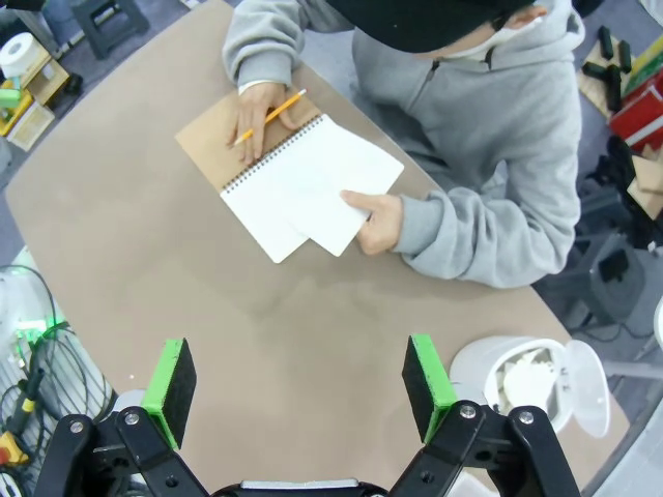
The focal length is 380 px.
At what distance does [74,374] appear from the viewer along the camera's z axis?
2.092 ft

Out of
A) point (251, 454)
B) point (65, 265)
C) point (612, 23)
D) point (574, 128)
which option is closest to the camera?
point (574, 128)

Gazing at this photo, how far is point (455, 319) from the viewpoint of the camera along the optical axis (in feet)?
1.742

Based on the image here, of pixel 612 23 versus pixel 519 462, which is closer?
pixel 519 462

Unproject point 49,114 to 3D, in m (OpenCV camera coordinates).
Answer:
(-1.436, -0.719, 1.431)

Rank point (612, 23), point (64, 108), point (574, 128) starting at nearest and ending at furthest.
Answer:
point (574, 128)
point (64, 108)
point (612, 23)

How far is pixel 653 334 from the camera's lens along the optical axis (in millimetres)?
1442

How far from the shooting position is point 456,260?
480mm

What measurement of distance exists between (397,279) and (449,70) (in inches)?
12.27

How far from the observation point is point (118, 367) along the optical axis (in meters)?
0.510

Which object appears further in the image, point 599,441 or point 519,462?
point 599,441

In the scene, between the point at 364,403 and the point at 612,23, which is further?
the point at 612,23

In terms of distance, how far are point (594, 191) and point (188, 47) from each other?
1.687 m

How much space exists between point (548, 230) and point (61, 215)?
0.792 meters

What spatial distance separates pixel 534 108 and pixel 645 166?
3.507 feet

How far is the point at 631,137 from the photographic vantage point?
137.5 cm

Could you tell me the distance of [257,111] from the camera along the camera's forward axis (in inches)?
20.60

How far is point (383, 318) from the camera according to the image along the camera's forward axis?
0.530 m

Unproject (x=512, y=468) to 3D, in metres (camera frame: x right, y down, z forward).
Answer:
(0.051, 0.061, 0.087)

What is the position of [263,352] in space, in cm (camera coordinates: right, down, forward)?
(-9.7, 13.8, 52.0)

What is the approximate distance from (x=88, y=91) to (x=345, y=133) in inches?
66.35

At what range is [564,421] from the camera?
0.378 m

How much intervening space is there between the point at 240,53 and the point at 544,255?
54.8 centimetres
